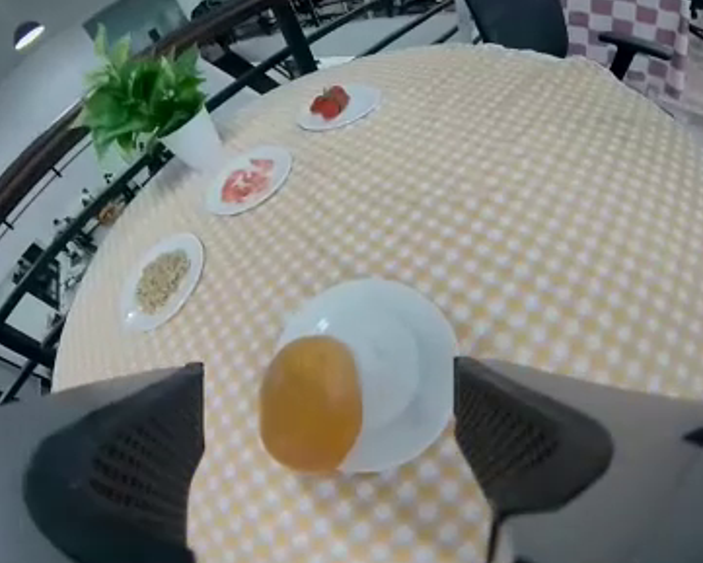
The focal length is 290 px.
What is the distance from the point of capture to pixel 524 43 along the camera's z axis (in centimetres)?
60.5

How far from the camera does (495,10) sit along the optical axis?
0.52 meters

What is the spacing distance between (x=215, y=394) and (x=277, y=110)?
0.55m

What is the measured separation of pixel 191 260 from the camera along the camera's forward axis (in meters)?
0.37

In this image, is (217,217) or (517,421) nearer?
(517,421)

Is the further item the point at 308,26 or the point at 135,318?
the point at 308,26

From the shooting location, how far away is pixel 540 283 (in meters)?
0.23

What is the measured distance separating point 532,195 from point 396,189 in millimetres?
151

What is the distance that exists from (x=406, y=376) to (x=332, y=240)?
16.5 cm

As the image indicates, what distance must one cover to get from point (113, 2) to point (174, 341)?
6760 millimetres

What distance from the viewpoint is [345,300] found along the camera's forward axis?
0.28m

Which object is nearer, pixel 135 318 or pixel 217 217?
pixel 135 318

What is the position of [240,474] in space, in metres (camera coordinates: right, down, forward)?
(-0.090, 0.167, 0.226)

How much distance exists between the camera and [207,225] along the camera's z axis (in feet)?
1.33

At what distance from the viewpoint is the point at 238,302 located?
0.32m

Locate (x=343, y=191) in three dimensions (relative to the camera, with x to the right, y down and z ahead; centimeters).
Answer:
(-0.9, -11.2, 35.6)

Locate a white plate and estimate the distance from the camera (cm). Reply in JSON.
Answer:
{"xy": [413, 339], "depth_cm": 24.2}

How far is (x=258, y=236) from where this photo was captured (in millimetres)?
362
